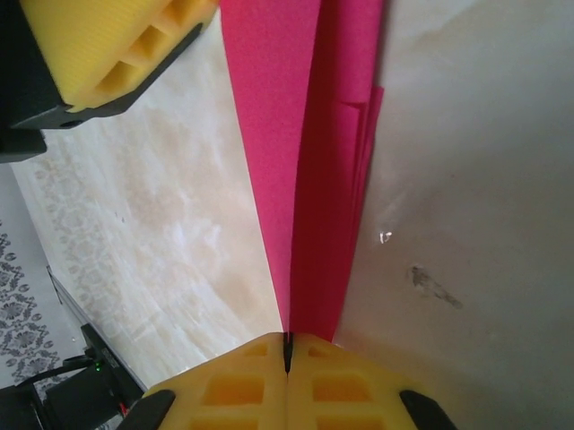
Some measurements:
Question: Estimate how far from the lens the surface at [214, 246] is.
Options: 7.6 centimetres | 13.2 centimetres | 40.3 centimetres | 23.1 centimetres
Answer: 13.2 centimetres

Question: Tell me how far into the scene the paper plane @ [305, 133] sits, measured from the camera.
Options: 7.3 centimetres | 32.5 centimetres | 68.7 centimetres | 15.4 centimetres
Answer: 7.3 centimetres

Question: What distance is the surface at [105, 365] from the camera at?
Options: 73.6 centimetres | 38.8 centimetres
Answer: 38.8 centimetres

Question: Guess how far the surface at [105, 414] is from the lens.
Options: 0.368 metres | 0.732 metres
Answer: 0.368 metres

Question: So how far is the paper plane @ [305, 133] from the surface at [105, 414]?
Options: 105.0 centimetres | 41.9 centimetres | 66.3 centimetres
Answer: 41.9 centimetres

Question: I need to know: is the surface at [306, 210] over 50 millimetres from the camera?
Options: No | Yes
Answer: Yes

